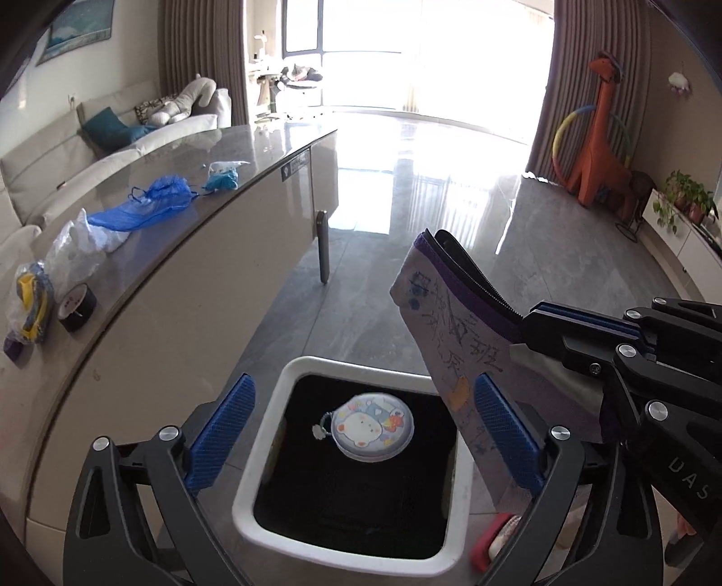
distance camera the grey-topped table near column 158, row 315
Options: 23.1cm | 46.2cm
23.1cm
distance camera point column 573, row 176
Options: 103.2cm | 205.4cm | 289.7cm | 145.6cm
145.6cm
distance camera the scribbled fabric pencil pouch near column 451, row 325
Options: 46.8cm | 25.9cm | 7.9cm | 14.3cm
14.3cm
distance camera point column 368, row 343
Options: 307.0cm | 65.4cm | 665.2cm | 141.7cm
65.4cm
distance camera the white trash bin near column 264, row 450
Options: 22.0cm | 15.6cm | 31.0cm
22.0cm
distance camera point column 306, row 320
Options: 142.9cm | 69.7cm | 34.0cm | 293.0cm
69.7cm
